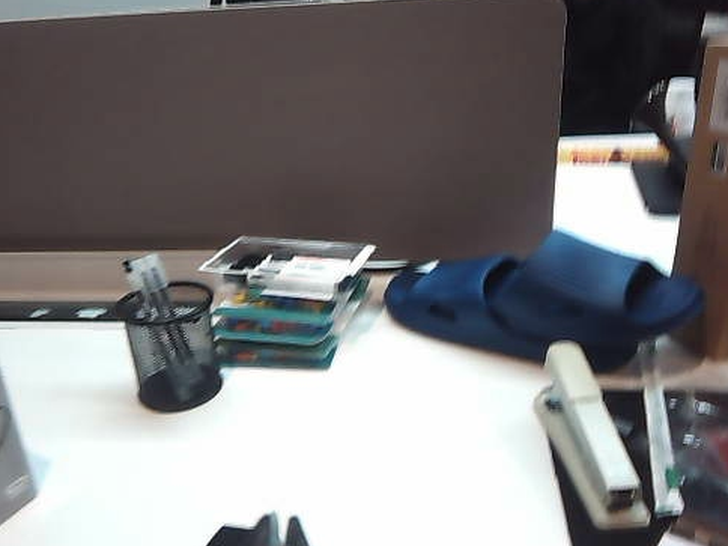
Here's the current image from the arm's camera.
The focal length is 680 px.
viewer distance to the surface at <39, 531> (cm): 50.7
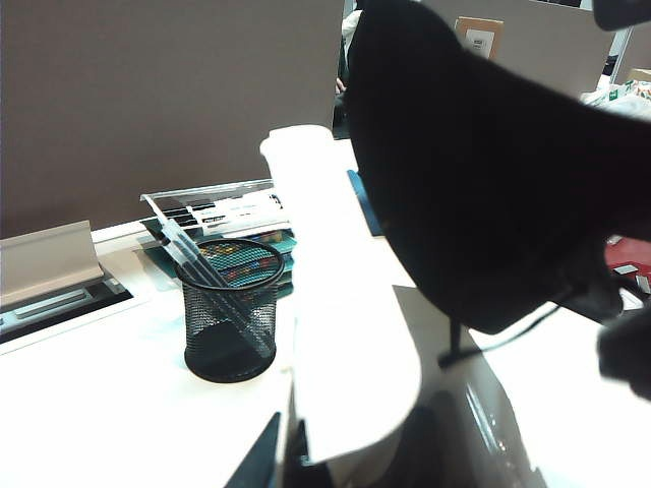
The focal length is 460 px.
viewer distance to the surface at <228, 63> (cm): 60.6
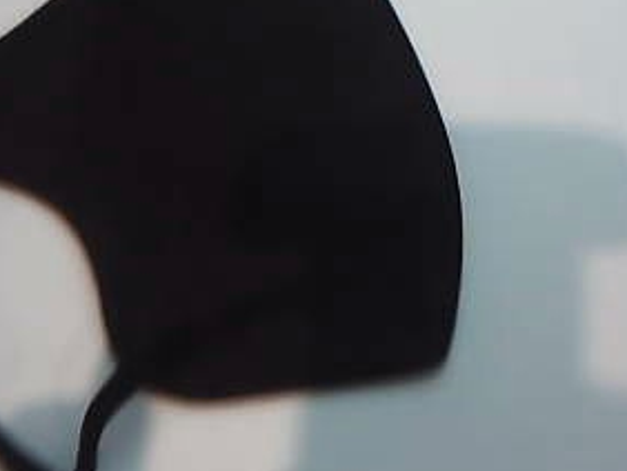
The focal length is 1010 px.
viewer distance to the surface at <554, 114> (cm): 22.4
